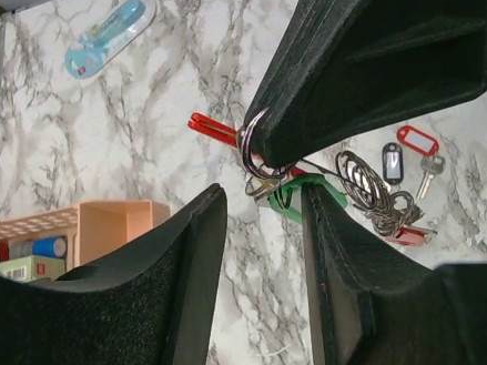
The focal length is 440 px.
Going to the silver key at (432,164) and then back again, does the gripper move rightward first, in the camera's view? yes
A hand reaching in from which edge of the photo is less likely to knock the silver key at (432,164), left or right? left
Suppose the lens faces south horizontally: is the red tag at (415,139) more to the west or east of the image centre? west
